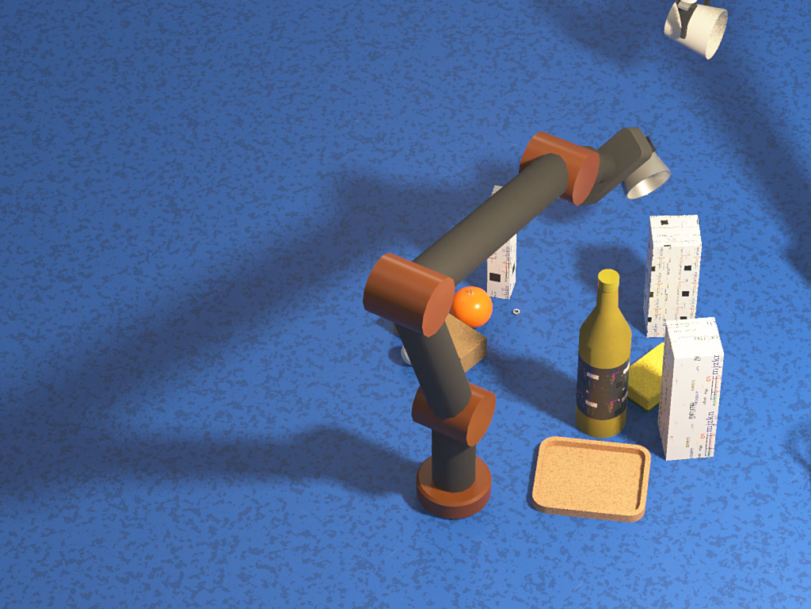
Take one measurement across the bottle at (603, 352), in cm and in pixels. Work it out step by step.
Physical span ~ 7.5 cm
Endpoints: (578, 352), (629, 354)
Apparent span = sqrt((629 - 578)**2 + (354 - 352)**2) = 51 px
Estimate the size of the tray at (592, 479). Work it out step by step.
Physical span ~ 16.5 cm
Endpoints: (535, 473), (647, 485)
Apparent span = sqrt((647 - 535)**2 + (485 - 473)**2) = 113 px
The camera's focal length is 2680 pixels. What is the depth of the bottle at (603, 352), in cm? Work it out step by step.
Distance from the camera = focal length * physical span / apparent span = 2680 * 7.5 / 51 = 394.1 cm
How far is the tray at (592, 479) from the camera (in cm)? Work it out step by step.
Distance from the camera = focal length * physical span / apparent span = 2680 * 16.5 / 113 = 391.3 cm
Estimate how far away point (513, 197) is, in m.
3.753
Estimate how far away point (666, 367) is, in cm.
389.4
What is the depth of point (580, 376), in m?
3.940
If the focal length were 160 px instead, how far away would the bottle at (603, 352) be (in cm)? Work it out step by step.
Distance from the camera = focal length * physical span / apparent span = 160 * 7.5 / 51 = 23.5 cm
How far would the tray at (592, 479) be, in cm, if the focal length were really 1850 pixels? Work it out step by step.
Distance from the camera = focal length * physical span / apparent span = 1850 * 16.5 / 113 = 270.1 cm
